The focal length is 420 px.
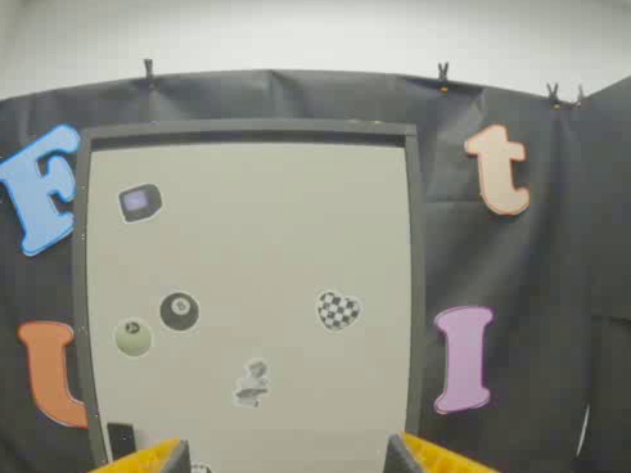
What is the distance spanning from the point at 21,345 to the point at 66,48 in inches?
45.84

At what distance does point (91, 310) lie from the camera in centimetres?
43.0

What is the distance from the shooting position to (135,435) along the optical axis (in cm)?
41.6

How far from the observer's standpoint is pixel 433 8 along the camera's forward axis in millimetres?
1253

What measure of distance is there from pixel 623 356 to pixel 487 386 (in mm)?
415

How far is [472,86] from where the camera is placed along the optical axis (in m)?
1.15

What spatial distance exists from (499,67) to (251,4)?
2.780ft

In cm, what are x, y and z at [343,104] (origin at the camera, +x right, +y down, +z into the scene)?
(8.4, -42.2, 112.2)

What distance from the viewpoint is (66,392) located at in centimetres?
85.2

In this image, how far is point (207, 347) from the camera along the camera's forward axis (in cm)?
44.2

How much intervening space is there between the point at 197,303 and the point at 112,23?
1366 mm

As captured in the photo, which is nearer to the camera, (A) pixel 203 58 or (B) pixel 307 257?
(B) pixel 307 257

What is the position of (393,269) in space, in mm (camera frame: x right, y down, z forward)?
(92, 42, 484)

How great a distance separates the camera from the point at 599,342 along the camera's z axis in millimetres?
981

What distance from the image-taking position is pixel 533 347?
1029 mm

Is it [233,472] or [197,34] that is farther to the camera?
[197,34]

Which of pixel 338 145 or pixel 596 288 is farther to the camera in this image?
pixel 596 288

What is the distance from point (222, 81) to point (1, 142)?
2.259 ft

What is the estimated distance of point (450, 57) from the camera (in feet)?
3.94

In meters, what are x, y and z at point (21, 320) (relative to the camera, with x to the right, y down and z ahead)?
(-0.760, 0.227, 0.880)

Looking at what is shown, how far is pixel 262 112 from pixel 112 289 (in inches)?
31.47
